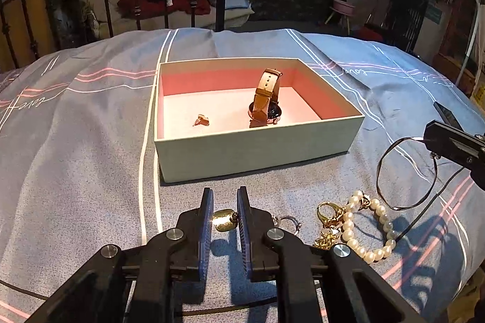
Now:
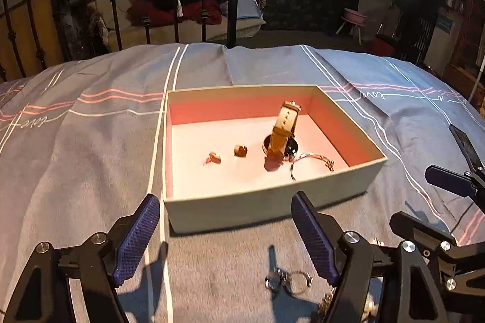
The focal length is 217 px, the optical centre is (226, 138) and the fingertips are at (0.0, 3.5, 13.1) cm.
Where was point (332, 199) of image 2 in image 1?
[316, 155]
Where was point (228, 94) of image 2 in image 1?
[215, 66]
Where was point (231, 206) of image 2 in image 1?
[218, 150]
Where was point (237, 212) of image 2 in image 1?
[224, 158]
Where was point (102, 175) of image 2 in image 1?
[98, 138]
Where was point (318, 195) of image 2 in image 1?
[300, 145]
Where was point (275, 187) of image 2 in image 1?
[257, 129]
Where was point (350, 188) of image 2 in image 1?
[331, 145]
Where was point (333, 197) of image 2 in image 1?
[316, 153]
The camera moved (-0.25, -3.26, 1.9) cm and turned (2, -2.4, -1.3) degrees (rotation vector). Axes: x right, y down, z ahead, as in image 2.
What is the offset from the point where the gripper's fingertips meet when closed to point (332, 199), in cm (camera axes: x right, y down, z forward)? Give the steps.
In image 1: (316, 155)
Lens distortion: too large to triangulate
Depth by eye: about 17.8 cm
Right of the camera: about 9.9 cm
Down from the camera: about 5.7 cm
Offset = (right, down, depth) - fingertips = (9.9, 5.7, 17.8) - (0.0, 3.5, 13.1) = (9.9, 2.2, 4.7) cm
Would the fingertips close on that exact spot? no
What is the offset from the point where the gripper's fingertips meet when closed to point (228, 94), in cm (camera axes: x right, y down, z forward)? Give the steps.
In image 1: (215, 66)
Lens distortion: too large to triangulate
Depth by eye: about 25.6 cm
Right of the camera = (x - centre x) * depth / focal length = (228 - 226) * 25.6 / 217 = 0.2 cm
Down from the camera = (y - centre y) * depth / focal length = (94 - 138) * 25.6 / 217 = -5.2 cm
Offset = (right, down, depth) - fingertips = (0.2, -5.2, 25.6) - (0.0, 3.5, 13.1) = (0.2, -8.7, 12.5) cm
Would the fingertips close on that exact spot? no
